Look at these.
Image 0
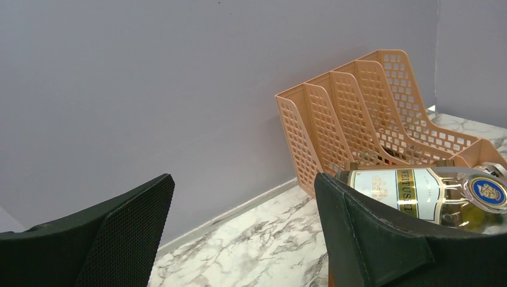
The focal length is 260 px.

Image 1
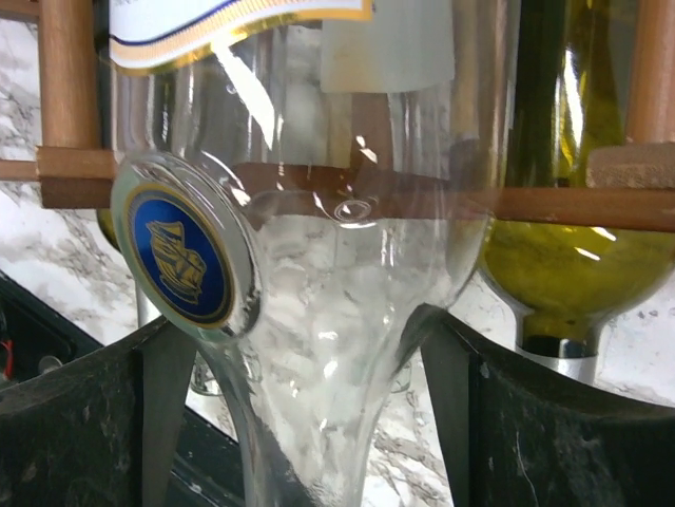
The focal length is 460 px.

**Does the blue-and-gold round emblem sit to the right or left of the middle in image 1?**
left

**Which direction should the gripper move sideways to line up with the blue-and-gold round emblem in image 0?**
right

